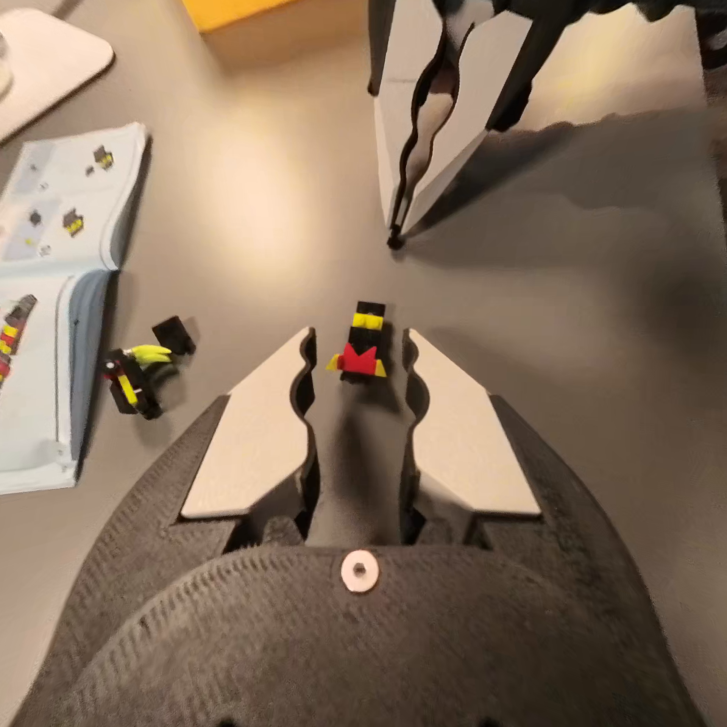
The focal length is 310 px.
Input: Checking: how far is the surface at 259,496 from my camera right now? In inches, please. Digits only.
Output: 2.6
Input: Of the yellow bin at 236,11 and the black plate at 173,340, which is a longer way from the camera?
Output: yellow bin
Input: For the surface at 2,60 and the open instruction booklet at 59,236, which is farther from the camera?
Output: surface at 2,60
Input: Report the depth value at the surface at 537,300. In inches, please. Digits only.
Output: 7.0
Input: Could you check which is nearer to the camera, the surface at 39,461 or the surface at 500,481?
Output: surface at 500,481
